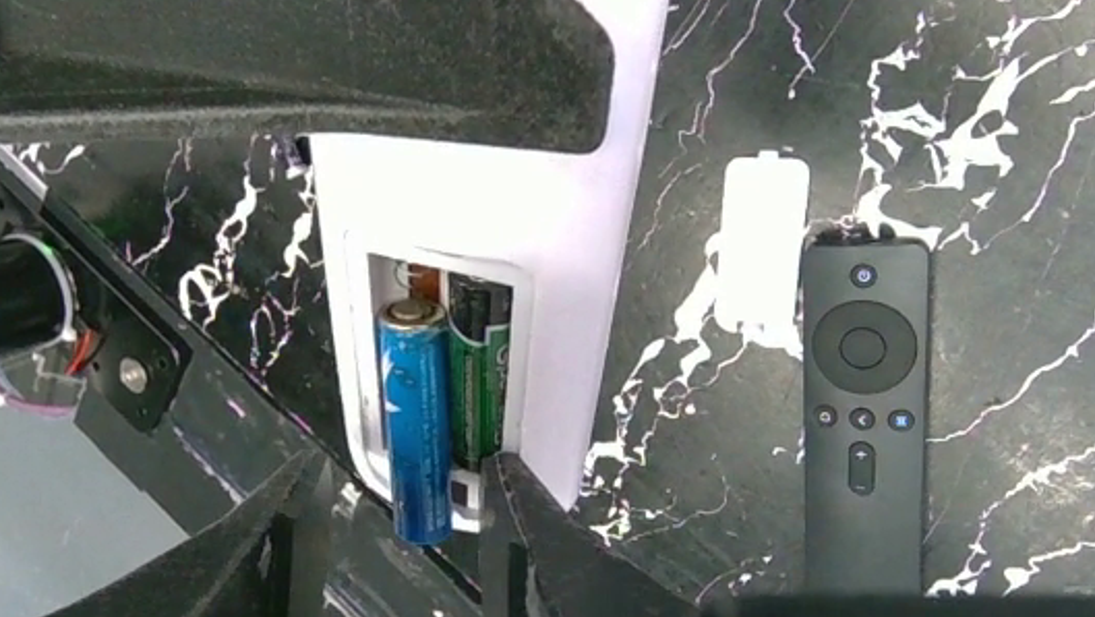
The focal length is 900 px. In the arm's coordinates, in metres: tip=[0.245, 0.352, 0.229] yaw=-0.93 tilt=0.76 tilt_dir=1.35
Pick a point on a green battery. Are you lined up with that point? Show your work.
Green battery: pixel (479, 301)
Spot straight below the gripper: (403, 466)
Offset right in the image: about 0.020 m
Offset up in the image: about 0.033 m
Image right, in the arm's axes = (cos(yaw), sin(yaw)) = (cos(-0.93), sin(-0.93)) = (0.598, -0.802)
Image up, in the arm's axes = (-sin(yaw), cos(yaw)) = (0.802, 0.598)
Move = offset right * image right + offset up * image up = 0.020 * (0.598, -0.802) + 0.033 * (0.802, 0.598) = (0.038, 0.004) m
Target = tip + move = (0.245, 0.352) + (0.038, 0.004) = (0.283, 0.356) m
Distance to move = sqrt(0.038^2 + 0.004^2) = 0.038 m
Lined up (within 0.02 m)? 0.038 >= 0.02, so no
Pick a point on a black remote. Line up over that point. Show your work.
Black remote: pixel (868, 280)
Spot straight below the gripper: (403, 466)
Offset right in the image: about 0.049 m
Offset up in the image: about -0.003 m
Image right, in the arm's axes = (cos(yaw), sin(yaw)) = (cos(-0.93), sin(-0.93)) = (0.598, -0.802)
Image up, in the arm's axes = (-sin(yaw), cos(yaw)) = (0.802, 0.598)
Move = offset right * image right + offset up * image up = 0.049 * (0.598, -0.802) + (-0.003) * (0.802, 0.598) = (0.027, -0.041) m
Target = tip + move = (0.245, 0.352) + (0.027, -0.041) = (0.272, 0.311) m
Distance to move = sqrt(0.027^2 + (-0.041)^2) = 0.049 m
Lined up already (within 0.02 m)? 0.049 >= 0.02, so no
